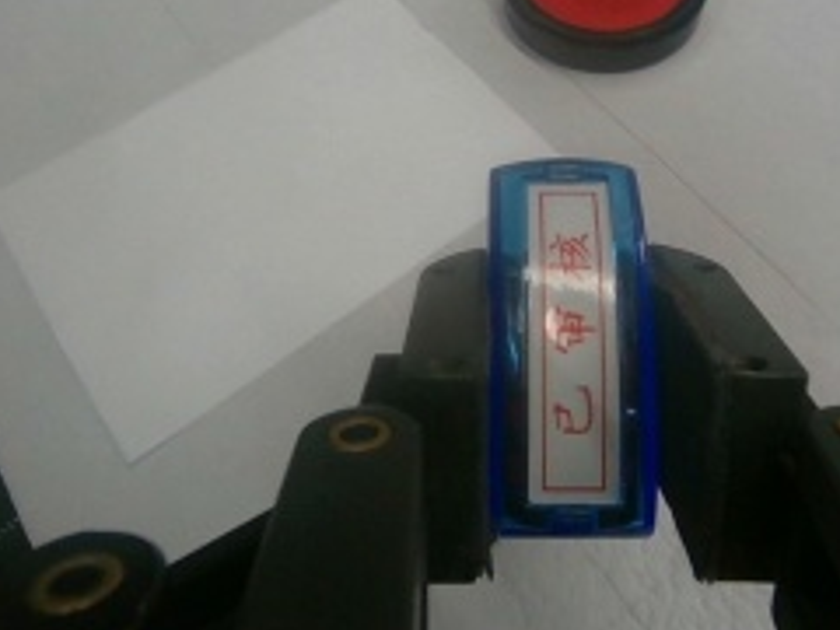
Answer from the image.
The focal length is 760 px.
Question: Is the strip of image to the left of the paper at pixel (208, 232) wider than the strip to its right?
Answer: no

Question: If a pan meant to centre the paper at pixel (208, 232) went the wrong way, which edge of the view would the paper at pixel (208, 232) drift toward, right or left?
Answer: left

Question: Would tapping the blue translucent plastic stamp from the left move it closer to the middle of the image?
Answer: no

